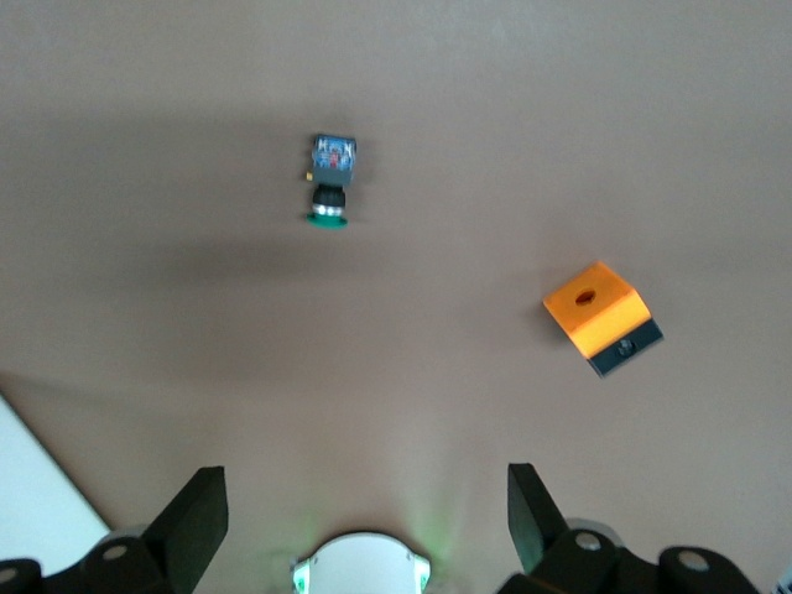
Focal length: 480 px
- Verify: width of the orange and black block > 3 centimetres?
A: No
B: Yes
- B
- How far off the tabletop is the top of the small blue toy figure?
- 2.7 centimetres.
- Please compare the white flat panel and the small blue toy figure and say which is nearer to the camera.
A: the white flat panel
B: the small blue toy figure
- B
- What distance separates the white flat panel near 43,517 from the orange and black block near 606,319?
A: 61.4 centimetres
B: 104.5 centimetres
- A
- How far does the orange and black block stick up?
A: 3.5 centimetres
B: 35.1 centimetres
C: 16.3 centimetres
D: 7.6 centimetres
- D
